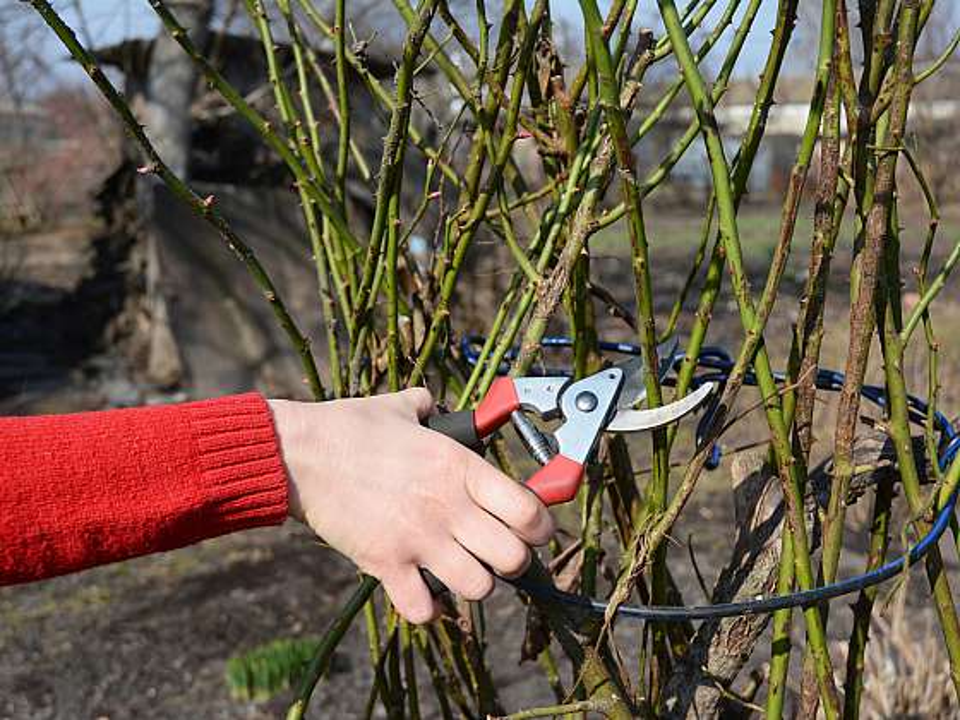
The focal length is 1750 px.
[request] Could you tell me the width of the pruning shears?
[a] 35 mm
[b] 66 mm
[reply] [b] 66 mm
